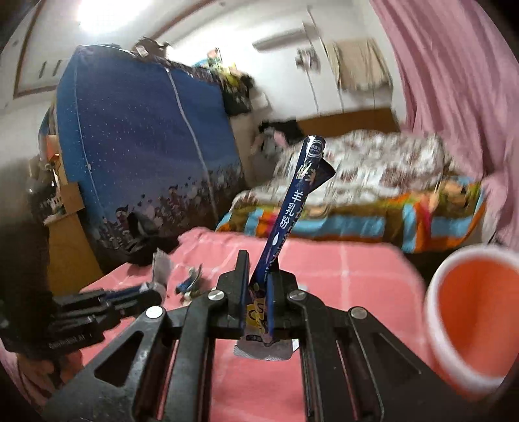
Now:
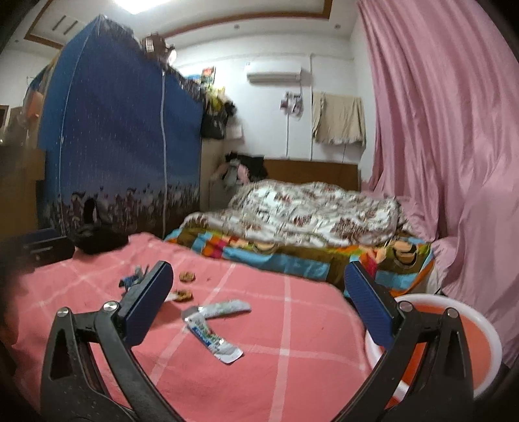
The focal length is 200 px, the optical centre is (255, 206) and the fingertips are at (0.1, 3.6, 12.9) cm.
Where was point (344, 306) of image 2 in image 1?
[403, 268]
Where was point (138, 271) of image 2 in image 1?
[191, 273]
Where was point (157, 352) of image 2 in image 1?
[218, 353]
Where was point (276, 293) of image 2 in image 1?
[333, 267]
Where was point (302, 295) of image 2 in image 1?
[358, 266]
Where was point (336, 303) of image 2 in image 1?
[394, 267]
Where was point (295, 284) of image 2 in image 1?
[351, 253]
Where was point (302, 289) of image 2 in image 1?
[358, 257]
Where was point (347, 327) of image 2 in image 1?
[406, 296]
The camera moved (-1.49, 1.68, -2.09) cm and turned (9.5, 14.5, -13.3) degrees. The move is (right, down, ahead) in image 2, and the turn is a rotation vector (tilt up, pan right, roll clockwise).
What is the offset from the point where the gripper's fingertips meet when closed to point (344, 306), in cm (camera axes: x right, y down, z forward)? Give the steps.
Same point in image 1: (403, 268)
Lens distortion: too large to triangulate
Estimated depth: about 27.8 cm
Right of the camera: about 14.9 cm
Down from the camera: about 16.7 cm
Offset = (right, down, depth) - fingertips = (14.9, 16.7, 27.8) - (0.1, 3.6, 12.9) = (14.8, 13.1, 14.9) cm
Between the fingers? no
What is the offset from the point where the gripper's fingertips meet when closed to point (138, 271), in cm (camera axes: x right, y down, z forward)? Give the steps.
Same point in image 1: (191, 273)
Lens distortion: too large to triangulate
Estimated depth: about 26.2 cm
Right of the camera: about -18.3 cm
Down from the camera: about 10.1 cm
Offset = (right, down, depth) - fingertips = (-18.3, 10.1, 26.2) - (0.1, 3.6, 12.9) = (-18.4, 6.5, 13.3) cm
Between the fingers? no
